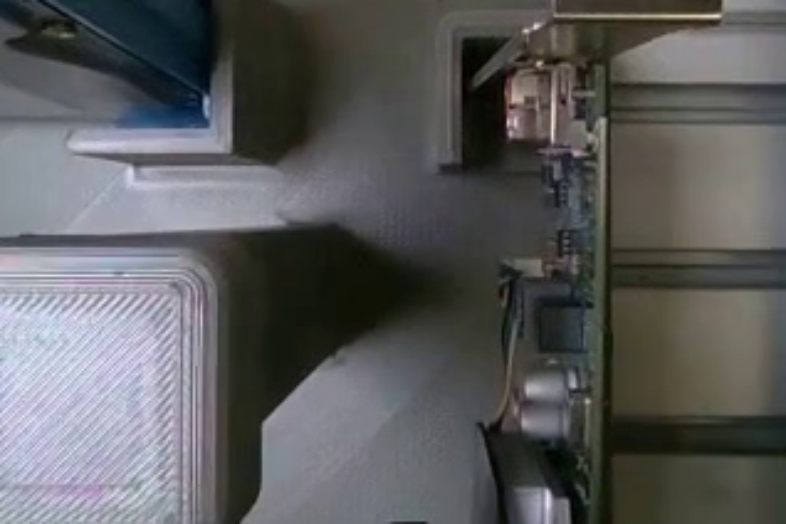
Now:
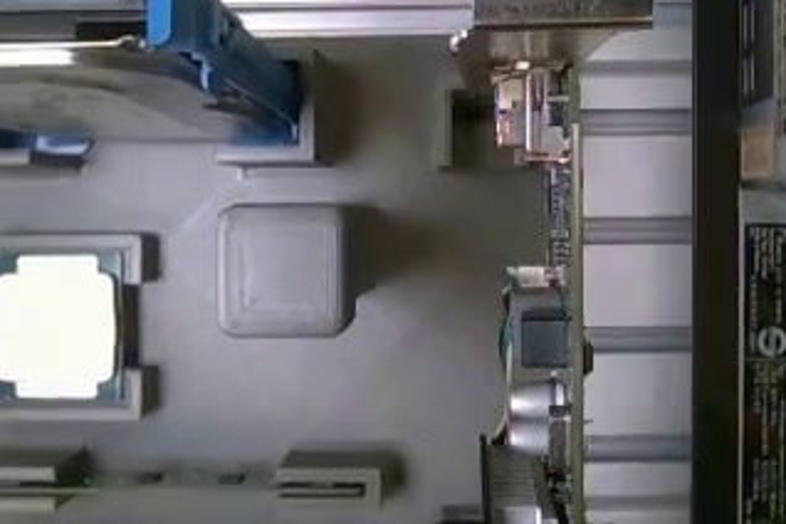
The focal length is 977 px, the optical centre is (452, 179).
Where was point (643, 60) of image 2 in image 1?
[755, 12]
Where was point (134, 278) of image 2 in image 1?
out of view
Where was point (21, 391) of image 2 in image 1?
out of view
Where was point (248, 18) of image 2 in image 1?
out of view
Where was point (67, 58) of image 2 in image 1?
out of view
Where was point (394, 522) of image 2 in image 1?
out of view
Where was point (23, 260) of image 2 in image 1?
out of view
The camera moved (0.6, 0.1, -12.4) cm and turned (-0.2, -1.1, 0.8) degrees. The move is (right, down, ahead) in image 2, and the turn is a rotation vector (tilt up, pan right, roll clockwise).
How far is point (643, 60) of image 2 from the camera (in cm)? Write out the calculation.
In image 1: (755, 12)
Lens distortion: small
Corrected for the turn = (755, 12) rotated by (0.2, 1.1, -0.8) degrees = (773, 3)
Disparity in x = 773 - 643 = 130 px
Pixels from centre = 773 - 452 = 321 px
Depth = (focal length × move right - pixels from centre × move ahead) / disparity = (977 × 0.6 - 321 × (-12.4)) / 130 = (586.2 - (-3980.4)) / 130 = 4566.6 / 130 = 35.1 cm
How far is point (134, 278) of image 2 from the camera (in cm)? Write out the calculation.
In image 1: out of view, so can't triangulate
Depth by eye ≈ 34.2 cm
